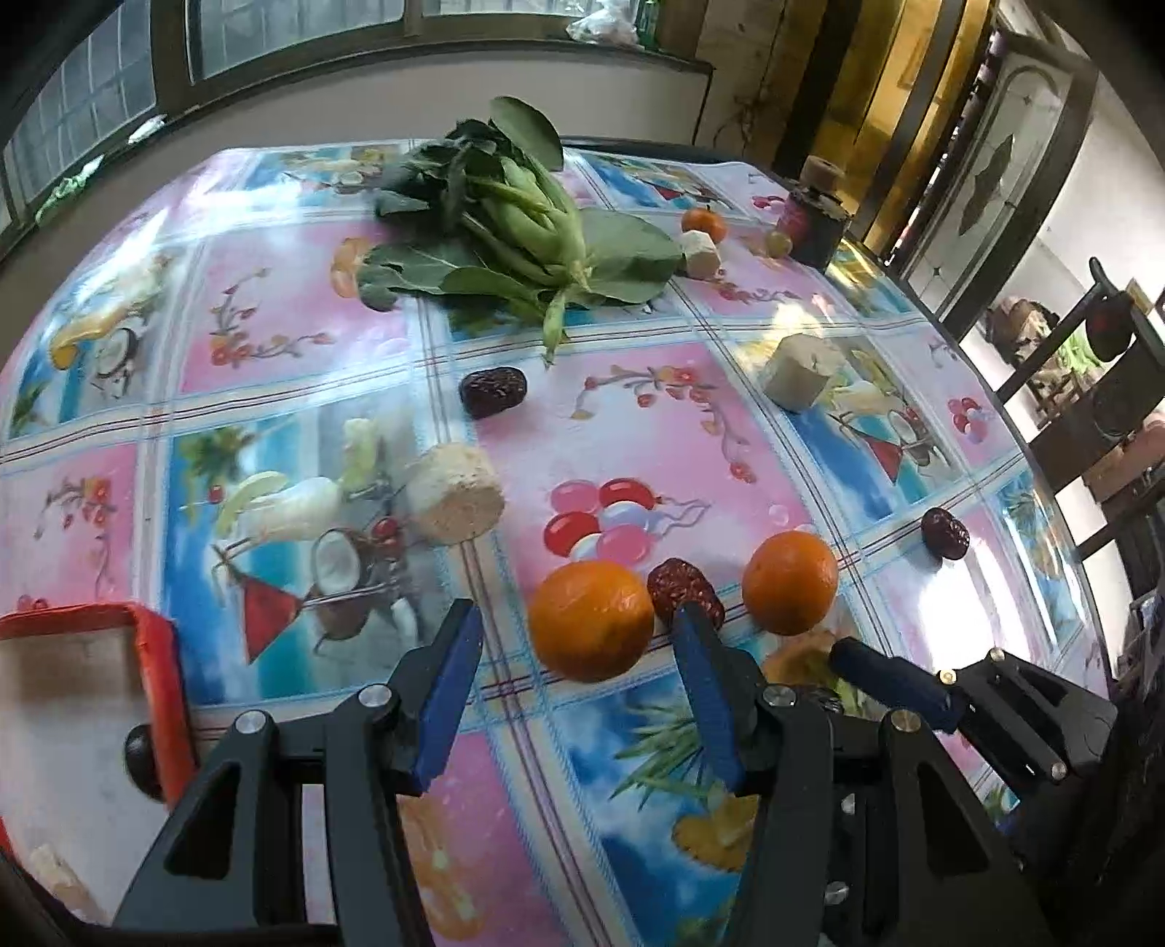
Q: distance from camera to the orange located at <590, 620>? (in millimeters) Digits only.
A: 109
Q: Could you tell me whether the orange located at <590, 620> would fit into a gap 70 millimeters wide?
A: Yep
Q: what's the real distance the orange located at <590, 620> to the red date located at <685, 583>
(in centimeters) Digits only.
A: 4.0
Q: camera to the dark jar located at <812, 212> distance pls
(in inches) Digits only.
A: 10.1
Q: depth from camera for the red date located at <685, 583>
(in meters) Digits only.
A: 0.136
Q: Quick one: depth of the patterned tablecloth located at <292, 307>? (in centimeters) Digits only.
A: 18.3
